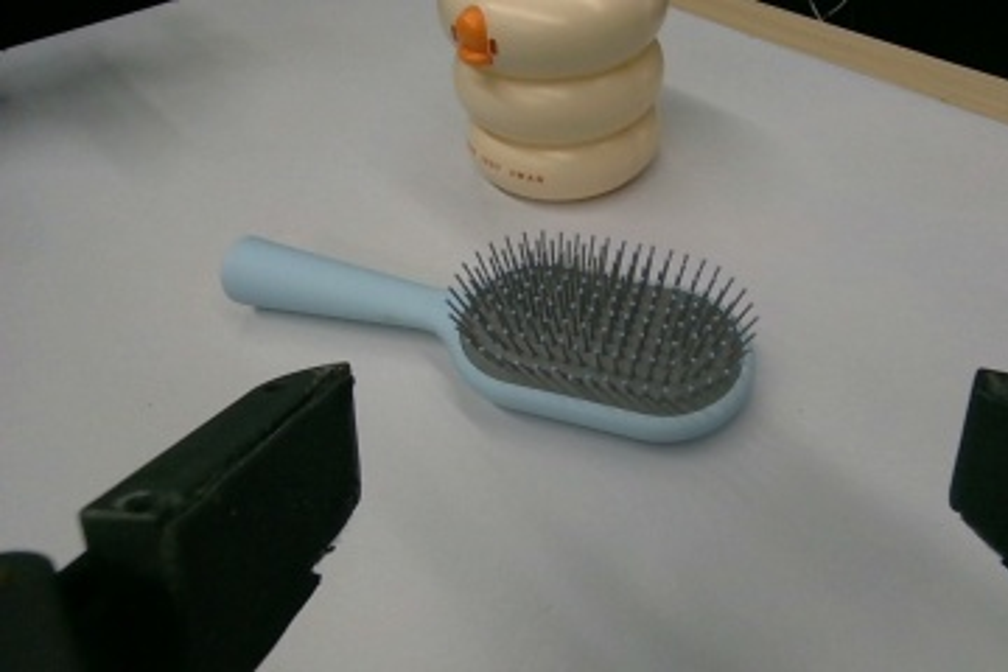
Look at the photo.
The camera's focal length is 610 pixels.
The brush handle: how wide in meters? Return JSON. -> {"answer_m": 0.024}
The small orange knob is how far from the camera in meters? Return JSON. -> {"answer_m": 0.250}
